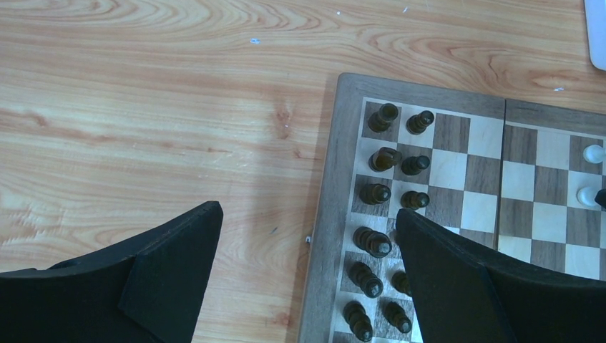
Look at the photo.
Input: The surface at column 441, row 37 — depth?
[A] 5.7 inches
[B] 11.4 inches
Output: [B]
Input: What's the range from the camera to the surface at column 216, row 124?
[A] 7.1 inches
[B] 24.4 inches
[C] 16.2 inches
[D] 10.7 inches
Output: [D]
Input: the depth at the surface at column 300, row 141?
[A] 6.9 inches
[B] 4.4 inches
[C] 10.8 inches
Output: [C]
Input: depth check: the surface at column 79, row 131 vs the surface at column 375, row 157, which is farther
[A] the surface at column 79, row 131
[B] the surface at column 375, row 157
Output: [A]
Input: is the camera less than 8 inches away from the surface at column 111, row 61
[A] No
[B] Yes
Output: [A]
